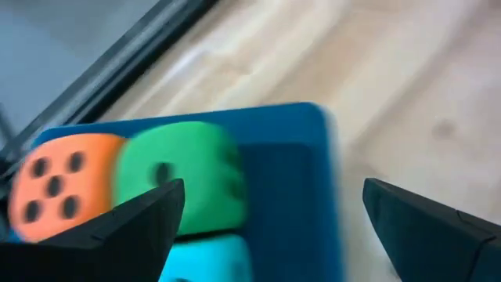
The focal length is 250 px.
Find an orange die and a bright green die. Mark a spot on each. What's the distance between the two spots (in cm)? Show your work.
Orange die: at (61, 188), depth ≈ 18.3 cm
Bright green die: at (186, 151), depth ≈ 17.3 cm
Difference across the image ≈ 9.8 cm
Depth difference = 18.3 − 17.3 = 1.0 cm
Straight-line distance = √(difference across the image² + depth difference²) = √(9.8² + 1.0²) = 9.9 cm
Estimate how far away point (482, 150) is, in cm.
21.0
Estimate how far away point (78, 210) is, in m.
0.175
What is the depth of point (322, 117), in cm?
18.0
